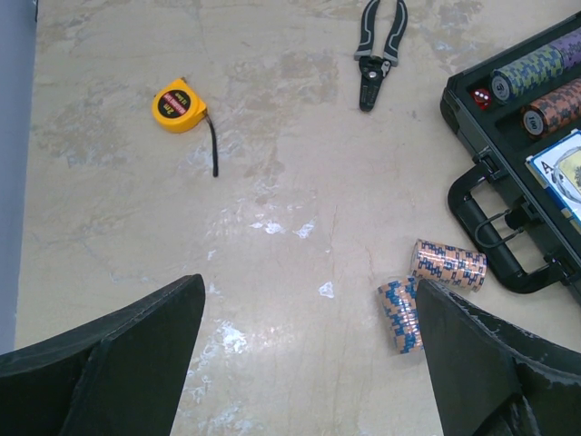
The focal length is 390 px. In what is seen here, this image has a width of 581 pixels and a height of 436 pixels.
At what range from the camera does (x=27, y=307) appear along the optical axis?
455mm

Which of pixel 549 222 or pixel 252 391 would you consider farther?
pixel 252 391

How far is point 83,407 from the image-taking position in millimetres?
79

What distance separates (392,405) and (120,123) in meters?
0.455

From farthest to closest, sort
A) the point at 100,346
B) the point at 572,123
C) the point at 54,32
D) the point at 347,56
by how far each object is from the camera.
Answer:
the point at 54,32 > the point at 347,56 > the point at 572,123 > the point at 100,346

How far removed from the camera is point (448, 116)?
1.433 feet

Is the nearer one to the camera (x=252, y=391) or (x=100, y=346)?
(x=100, y=346)

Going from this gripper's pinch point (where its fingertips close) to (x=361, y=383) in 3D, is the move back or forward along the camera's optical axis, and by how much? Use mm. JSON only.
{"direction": "forward", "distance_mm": 236}

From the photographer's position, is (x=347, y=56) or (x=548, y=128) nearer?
(x=548, y=128)

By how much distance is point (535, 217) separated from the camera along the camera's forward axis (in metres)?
0.358

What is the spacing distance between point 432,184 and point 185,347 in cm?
36.9

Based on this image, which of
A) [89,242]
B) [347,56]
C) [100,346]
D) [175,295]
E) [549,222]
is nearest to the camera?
[100,346]

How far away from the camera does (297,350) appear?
403 millimetres

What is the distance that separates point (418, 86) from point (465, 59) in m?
0.073

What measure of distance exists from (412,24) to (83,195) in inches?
18.35

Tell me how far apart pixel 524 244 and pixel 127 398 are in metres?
0.422

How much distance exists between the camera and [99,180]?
0.490 metres

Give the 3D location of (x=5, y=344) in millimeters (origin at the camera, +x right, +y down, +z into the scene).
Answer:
(-303, 136, 447)

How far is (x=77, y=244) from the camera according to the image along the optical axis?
0.469m

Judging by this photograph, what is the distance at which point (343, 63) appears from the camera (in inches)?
19.56

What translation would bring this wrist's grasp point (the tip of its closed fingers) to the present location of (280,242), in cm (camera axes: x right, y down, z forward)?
(-1.8, 0.3, 29.0)

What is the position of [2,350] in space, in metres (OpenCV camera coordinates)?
(-0.305, 0.141, 0.445)

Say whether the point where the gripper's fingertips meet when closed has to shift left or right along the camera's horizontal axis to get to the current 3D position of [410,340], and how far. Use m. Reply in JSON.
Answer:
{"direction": "right", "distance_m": 0.105}

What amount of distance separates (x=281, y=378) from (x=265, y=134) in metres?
0.276

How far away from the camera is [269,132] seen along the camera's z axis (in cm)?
48.1

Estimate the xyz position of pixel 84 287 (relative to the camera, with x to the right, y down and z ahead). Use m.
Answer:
(-0.225, 0.077, 0.453)

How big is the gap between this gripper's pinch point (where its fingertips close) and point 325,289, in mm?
275
